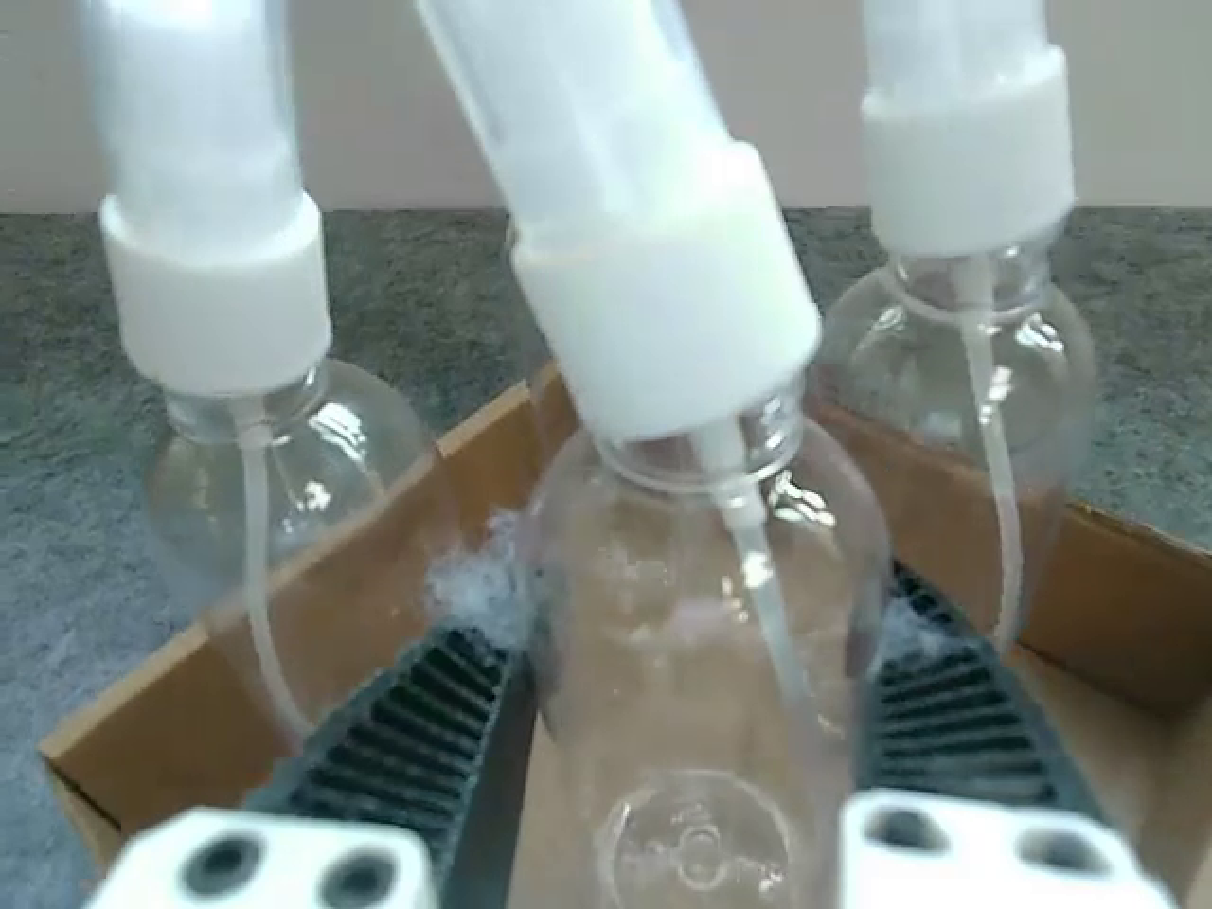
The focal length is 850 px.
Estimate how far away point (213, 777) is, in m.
0.166
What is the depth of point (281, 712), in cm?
14.4
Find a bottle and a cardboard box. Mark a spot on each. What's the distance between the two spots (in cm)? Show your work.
Bottle: pixel (953, 370), depth ≈ 11.6 cm
Cardboard box: pixel (1112, 658), depth ≈ 16.6 cm
Difference in the image plane ≈ 7.2 cm
Depth difference = 16.6 - 11.6 = 5.0 cm
Straight-line distance = √(difference in the image plane² + depth difference²) = √(7.2² + 5.0²) = 8.8 cm
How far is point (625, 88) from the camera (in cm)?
6.1
